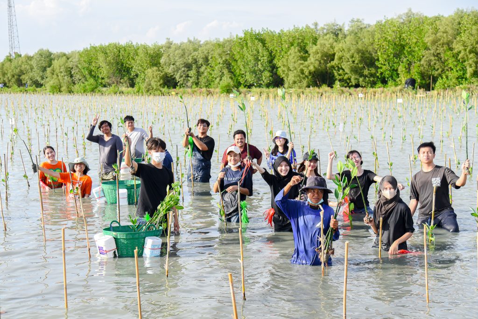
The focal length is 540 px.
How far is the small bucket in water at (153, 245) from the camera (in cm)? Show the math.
Endpoints: (152, 236), (152, 257)
Real size ≈ 27.5 cm
Size in pixels = 257 - 236 = 21 px
Depth = focal length · real size / size in pixels = 540 · 27.5 / 21 = 707.1 cm
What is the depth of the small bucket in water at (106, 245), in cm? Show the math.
Endpoints: (102, 233), (102, 258)
Real size ≈ 33.0 cm
Size in pixels = 258 - 233 = 25 px
Depth = focal length · real size / size in pixels = 540 · 33.0 / 25 = 712.8 cm
